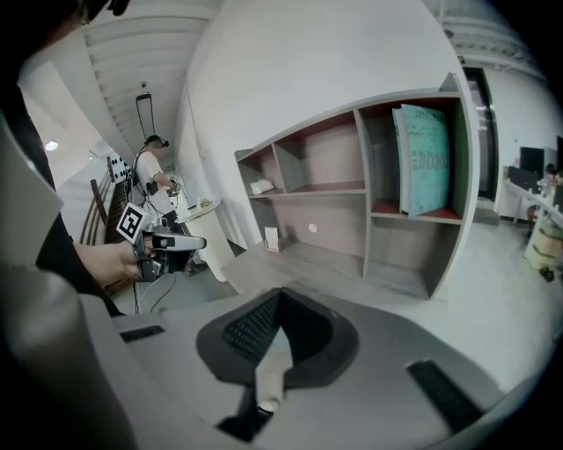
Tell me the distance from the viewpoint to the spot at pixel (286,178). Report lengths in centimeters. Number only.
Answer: 52.4
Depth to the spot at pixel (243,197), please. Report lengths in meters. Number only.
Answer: 1.082
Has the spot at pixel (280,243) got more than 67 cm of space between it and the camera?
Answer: yep
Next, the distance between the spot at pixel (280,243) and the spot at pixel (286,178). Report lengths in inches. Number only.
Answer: 18.1
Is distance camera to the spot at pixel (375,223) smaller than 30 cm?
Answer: nope
